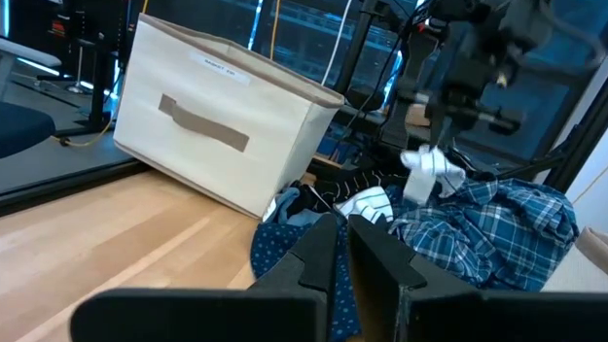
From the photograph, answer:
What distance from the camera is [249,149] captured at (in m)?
0.463

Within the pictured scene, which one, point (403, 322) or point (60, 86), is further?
point (60, 86)

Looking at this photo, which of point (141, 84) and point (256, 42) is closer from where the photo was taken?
point (141, 84)

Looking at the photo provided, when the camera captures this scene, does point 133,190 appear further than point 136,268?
Yes

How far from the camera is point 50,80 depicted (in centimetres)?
334.8

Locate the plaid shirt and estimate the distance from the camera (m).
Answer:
(489,233), 0.414 m

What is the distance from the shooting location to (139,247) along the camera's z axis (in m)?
0.360

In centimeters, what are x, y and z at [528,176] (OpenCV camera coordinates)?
(49.7, 1.2, 68.5)

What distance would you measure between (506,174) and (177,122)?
2.212ft

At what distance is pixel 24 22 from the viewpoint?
3.232 metres

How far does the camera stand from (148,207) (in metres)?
0.435

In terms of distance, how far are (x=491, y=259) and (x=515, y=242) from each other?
0.042 meters

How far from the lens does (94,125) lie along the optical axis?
274.4cm

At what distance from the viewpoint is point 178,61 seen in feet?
1.479

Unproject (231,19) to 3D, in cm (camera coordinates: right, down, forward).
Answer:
(-76.1, -157.6, 329.4)

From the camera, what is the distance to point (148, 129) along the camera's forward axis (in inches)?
19.67

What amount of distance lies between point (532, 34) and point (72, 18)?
2848mm

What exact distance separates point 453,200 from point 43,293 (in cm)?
48.6
